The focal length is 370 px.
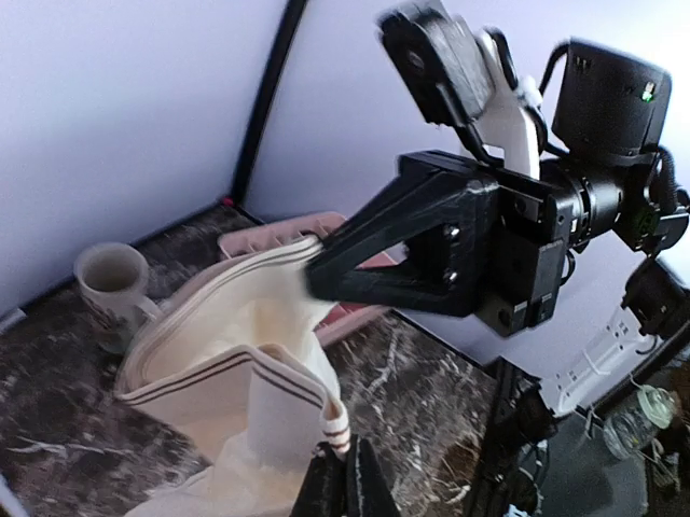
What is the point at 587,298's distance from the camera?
606mm

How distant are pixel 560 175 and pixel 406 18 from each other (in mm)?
108

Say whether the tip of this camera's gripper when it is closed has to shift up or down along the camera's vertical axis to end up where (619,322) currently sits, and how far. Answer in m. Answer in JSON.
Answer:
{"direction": "down", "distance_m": 0.029}

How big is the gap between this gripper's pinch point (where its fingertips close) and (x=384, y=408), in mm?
490

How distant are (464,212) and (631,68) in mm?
121

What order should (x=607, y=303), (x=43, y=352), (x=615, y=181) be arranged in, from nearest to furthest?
1. (x=615, y=181)
2. (x=43, y=352)
3. (x=607, y=303)

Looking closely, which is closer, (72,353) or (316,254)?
(316,254)

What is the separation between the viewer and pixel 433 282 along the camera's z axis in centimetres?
15.5

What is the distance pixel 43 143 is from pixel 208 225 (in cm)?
37.9

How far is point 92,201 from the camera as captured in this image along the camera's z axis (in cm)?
53.3

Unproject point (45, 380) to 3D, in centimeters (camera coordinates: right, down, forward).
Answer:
(-38.2, 15.9, 36.6)

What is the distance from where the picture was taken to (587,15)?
40.5 centimetres

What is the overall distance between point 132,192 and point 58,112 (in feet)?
0.802

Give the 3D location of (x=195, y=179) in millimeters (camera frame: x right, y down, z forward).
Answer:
(-308, -178, 764)

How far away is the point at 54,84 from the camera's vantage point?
350 mm

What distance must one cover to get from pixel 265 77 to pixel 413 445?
0.738 metres

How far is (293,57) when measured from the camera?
2.140 ft

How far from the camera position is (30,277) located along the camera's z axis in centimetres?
46.7

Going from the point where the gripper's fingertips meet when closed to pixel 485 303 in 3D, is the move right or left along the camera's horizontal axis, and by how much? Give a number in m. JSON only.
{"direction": "right", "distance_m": 0.064}

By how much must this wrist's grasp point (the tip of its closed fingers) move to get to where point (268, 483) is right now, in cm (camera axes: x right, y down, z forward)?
(-3.1, 4.2, 4.6)

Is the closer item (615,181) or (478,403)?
(615,181)

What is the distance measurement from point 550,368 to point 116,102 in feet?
3.224

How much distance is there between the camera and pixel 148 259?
0.595 m

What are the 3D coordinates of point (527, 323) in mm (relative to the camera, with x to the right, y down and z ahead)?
(86, 29, 149)

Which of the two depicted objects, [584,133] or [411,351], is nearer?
[584,133]

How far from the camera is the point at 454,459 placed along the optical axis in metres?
0.506

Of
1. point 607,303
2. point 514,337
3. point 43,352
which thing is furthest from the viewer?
point 514,337
